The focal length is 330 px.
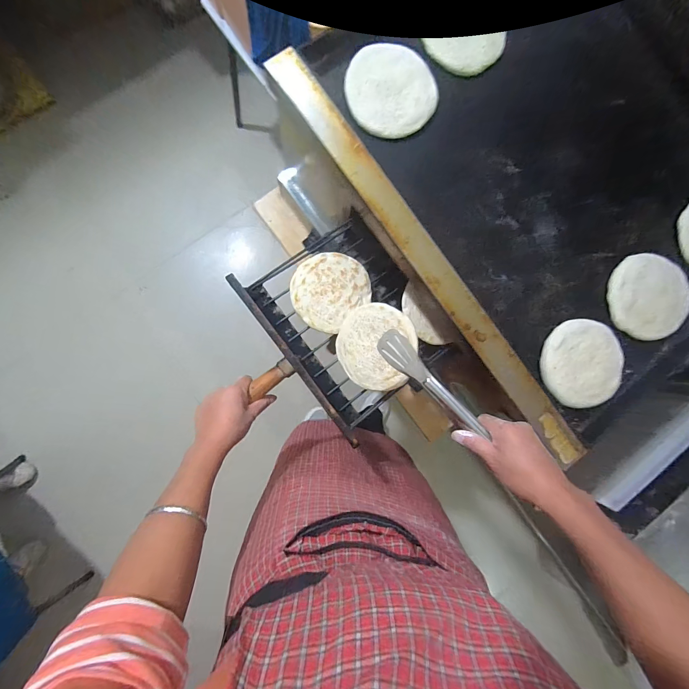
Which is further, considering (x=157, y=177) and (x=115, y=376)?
(x=115, y=376)

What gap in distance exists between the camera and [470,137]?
47.9 centimetres

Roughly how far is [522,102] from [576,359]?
39.4 cm

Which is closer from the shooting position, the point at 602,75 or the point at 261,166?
the point at 602,75

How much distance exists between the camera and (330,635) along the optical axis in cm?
17.9

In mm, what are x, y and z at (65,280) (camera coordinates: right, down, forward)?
(-1142, -261, 1339)

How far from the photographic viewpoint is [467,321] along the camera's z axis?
0.43m

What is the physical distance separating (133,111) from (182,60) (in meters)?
0.24

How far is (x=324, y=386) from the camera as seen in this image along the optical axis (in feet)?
1.72

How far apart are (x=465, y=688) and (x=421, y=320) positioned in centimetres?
42.3

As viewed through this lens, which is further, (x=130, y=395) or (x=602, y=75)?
(x=130, y=395)

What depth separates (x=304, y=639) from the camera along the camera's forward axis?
178 millimetres

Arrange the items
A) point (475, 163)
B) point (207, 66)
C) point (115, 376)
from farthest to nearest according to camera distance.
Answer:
1. point (115, 376)
2. point (207, 66)
3. point (475, 163)

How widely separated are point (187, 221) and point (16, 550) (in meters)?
1.28

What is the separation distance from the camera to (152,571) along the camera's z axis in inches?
12.13

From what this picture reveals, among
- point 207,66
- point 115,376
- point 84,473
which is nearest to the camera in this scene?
point 207,66

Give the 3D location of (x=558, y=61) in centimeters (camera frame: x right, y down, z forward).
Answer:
(32.6, -43.3, 50.0)

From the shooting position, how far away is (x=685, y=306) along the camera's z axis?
49.2 cm

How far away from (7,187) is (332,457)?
4.794ft

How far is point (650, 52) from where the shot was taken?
0.49 metres

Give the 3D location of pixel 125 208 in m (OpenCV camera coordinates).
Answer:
(-0.870, -0.541, 1.298)

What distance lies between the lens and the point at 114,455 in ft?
4.33

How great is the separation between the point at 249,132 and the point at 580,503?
145.0 cm
